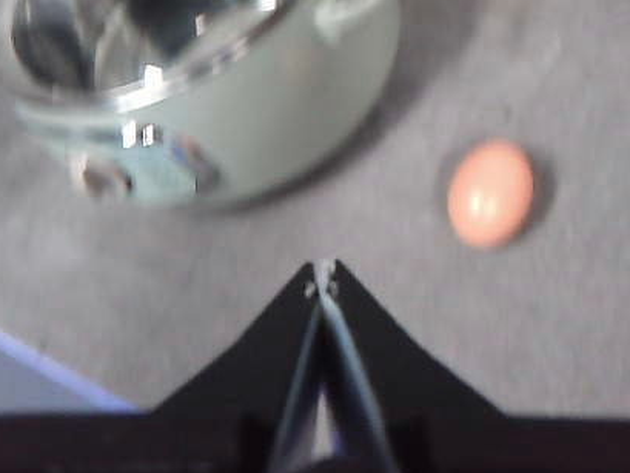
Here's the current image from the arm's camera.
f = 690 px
Input: If this photo were printed as a transparency, would the pot @ (185, 2) appear on the right or left when viewed face-up?
Output: left
Input: Taking leftward in the camera view as positive, is the sideways position of the small brown-orange egg @ (490, 193) minus that of the gripper negative or positive?
Output: negative
Input: Turning the photo upside down by spinning it 180 degrees, on which side would the pot @ (185, 2) appear, left or right?
Output: right
